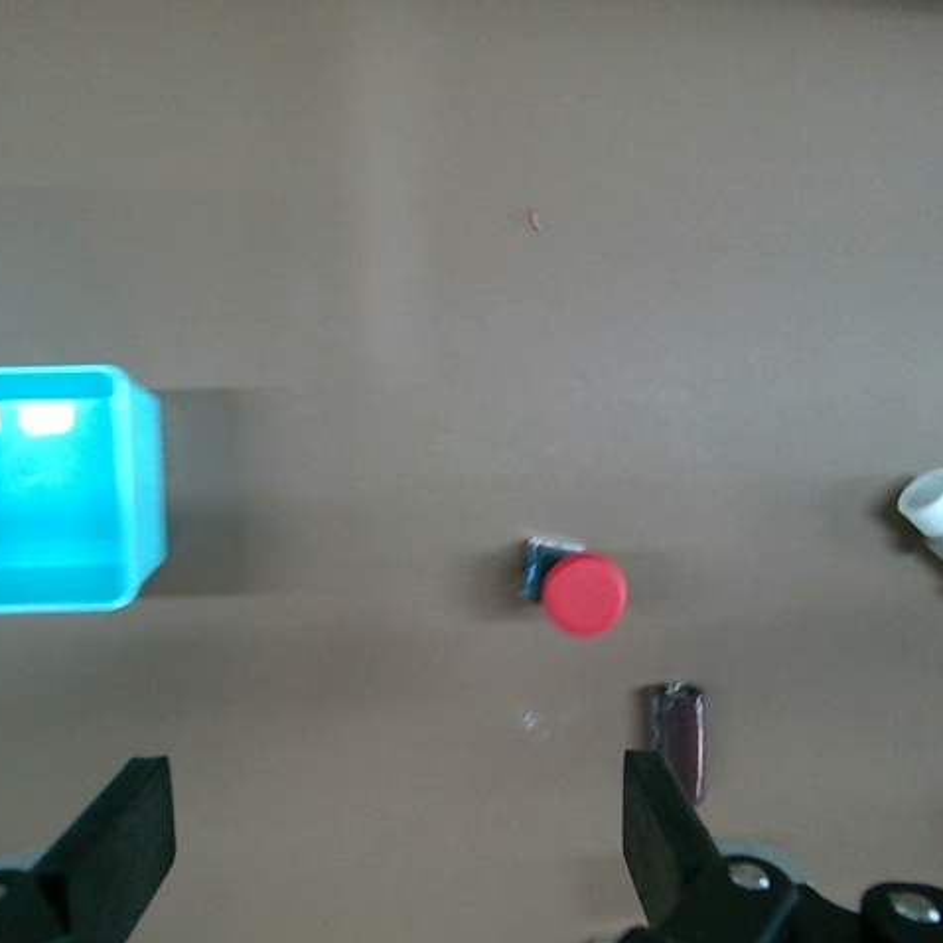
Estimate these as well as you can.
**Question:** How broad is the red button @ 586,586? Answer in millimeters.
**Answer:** 37 millimeters

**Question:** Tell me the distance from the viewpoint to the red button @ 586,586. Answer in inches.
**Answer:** 13.6 inches

